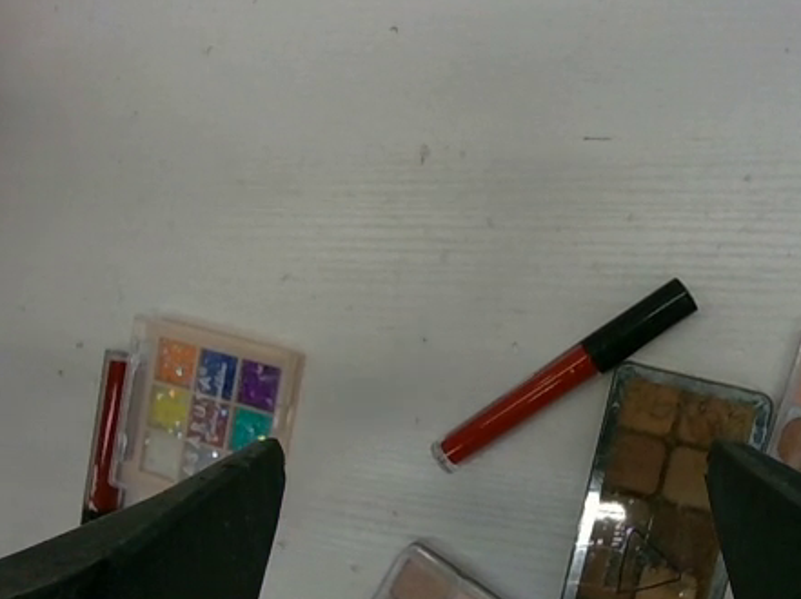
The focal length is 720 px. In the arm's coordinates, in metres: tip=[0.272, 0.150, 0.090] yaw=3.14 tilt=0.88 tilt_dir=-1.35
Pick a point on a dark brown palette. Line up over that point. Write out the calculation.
Dark brown palette: at (645, 576)
Going straight down, the gripper lands at: (571, 421)
Error right in the picture ≈ 0.025 m
Error up in the picture ≈ -0.052 m
Picture right, in the arm's axes = (cos(yaw), sin(yaw)) = (cos(3.14), sin(3.14)) = (-1.000, 0.002)
Picture up, in the arm's axes = (-sin(yaw), cos(yaw)) = (-0.002, -1.000)
Move = error right × picture right + error up × picture up = 0.025 × (-1.000, 0.002) + (-0.052) × (-0.002, -1.000) = (-0.025, 0.052) m
Target = tip + move = (0.272, 0.150) + (-0.025, 0.052) = (0.247, 0.202) m
Distance to move = √((-0.025)² + 0.052²) = 0.058 m
Lined up before the move (within 0.02 m)? 0.058 ≥ 0.02, so no
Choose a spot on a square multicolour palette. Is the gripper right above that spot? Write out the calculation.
Square multicolour palette: at (209, 392)
Going straight down, the gripper lands at: (571, 421)
Error right in the picture ≈ -0.143 m
Error up in the picture ≈ 0.010 m
Picture right, in the arm's axes = (cos(yaw), sin(yaw)) = (cos(3.14), sin(3.14)) = (-1.000, 0.002)
Picture up, in the arm's axes = (-sin(yaw), cos(yaw)) = (-0.002, -1.000)
Move = error right × picture right + error up × picture up = -0.143 × (-1.000, 0.002) + 0.010 × (-0.002, -1.000) = (0.143, -0.010) m
Target = tip + move = (0.272, 0.150) + (0.143, -0.010) = (0.415, 0.140) m
Distance to move = √(0.143² + (-0.010)²) = 0.143 m
Lined up (within 0.02 m)? 0.143 ≥ 0.02, so no
